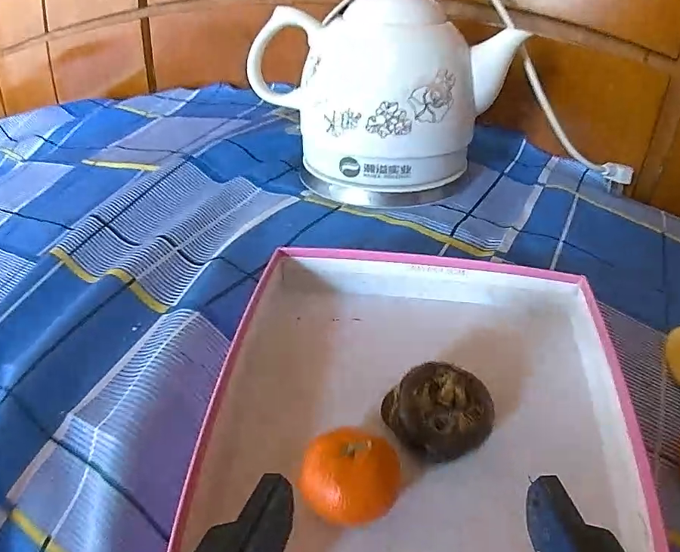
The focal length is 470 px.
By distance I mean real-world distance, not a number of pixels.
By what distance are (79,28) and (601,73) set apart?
906 millimetres

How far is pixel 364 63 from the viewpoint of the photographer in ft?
1.06

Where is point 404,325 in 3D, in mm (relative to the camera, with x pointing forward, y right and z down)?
(264, 37, 29)

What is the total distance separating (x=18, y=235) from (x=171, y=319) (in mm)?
280

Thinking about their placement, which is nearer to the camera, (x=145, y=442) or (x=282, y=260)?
(x=145, y=442)

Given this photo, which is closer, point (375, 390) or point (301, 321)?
point (375, 390)

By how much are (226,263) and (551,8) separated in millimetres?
404

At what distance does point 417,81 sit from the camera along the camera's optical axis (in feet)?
1.06

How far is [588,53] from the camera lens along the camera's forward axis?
396 mm

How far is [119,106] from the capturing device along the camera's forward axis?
66.1cm

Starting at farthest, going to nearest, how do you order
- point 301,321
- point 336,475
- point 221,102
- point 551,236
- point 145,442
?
1. point 221,102
2. point 551,236
3. point 301,321
4. point 145,442
5. point 336,475

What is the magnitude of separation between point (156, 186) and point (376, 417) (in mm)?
299

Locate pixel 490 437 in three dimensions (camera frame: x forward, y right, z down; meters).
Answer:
(0.203, 0.071, 0.076)

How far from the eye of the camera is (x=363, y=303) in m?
0.28

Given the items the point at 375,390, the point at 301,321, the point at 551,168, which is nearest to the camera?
the point at 375,390

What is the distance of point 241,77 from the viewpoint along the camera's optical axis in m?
0.65

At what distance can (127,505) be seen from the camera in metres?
0.16

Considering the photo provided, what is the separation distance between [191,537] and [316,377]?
107 mm

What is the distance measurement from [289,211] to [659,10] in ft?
1.36

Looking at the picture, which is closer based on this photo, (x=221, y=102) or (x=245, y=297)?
(x=245, y=297)

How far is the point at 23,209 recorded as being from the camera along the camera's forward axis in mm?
440

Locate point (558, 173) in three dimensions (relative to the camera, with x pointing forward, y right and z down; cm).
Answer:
(44.7, 22.5, -11.7)

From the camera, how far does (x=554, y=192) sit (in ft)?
1.34
